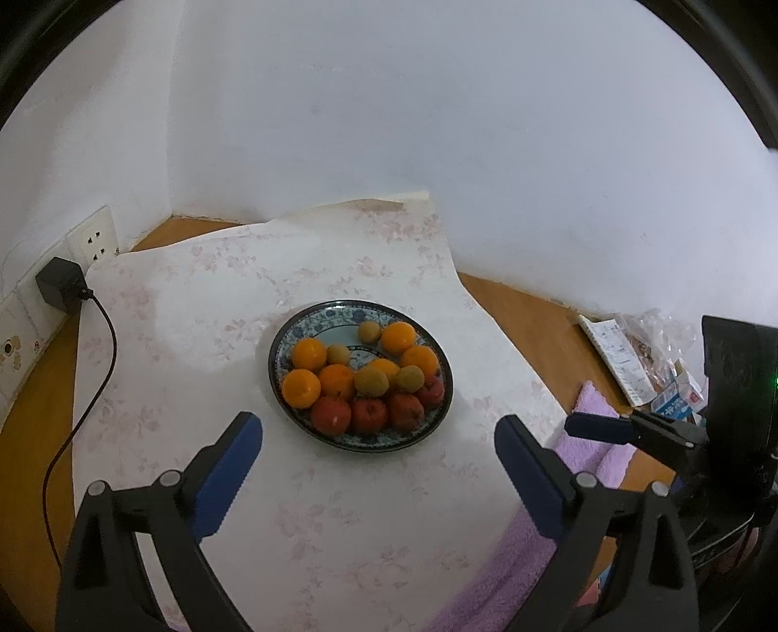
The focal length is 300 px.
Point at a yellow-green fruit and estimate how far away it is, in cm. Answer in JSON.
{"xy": [371, 382], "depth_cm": 23.7}
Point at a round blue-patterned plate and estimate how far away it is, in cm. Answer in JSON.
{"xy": [333, 321], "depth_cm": 32.4}
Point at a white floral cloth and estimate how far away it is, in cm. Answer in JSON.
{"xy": [330, 538], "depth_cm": 18.2}
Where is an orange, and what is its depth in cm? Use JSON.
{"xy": [301, 389], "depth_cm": 22.5}
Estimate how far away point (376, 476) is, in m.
0.227
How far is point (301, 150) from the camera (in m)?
0.361
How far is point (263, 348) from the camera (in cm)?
28.8
